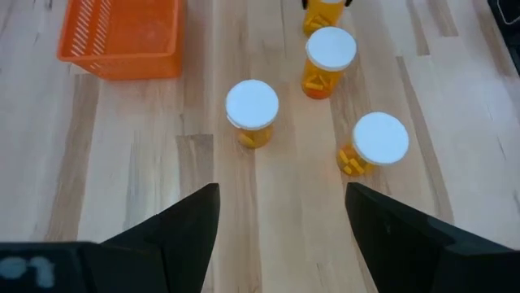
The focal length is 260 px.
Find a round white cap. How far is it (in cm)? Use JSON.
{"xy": [331, 43], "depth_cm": 24.3}
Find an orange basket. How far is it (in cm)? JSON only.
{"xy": [122, 41], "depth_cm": 31.7}
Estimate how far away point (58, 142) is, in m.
0.278
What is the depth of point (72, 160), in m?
0.272
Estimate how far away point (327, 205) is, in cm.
26.2
